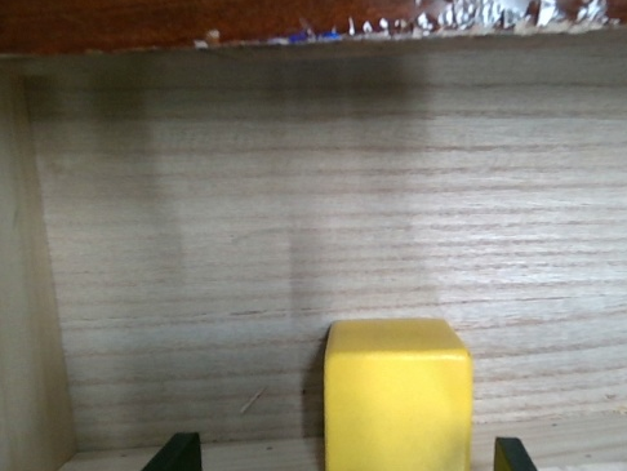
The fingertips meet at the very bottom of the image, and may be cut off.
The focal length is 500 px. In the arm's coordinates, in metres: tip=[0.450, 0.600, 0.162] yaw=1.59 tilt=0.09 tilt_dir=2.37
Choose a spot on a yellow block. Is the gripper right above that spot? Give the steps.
Yellow block: at (398, 374)
Spot straight below the gripper: (352, 441)
Offset right in the picture ≈ 0.015 m
Offset up in the picture ≈ 0.023 m
Picture right, in the arm's axes = (cos(yaw), sin(yaw)) = (cos(1.59), sin(1.59)) = (-0.019, 1.000)
Picture up, in the arm's axes = (-sin(yaw), cos(yaw)) = (-1.000, -0.019)
Move = offset right * picture right + offset up * picture up = 0.015 * (-0.019, 1.000) + 0.023 * (-1.000, -0.019) = (-0.023, 0.015) m
Target = tip + move = (0.450, 0.600) + (-0.023, 0.015) = (0.427, 0.615) m
Length of the move = sqrt((-0.023)^2 + 0.015^2) = 0.027 m
Lined up (within 0.02 m)? 0.027 >= 0.02, so no
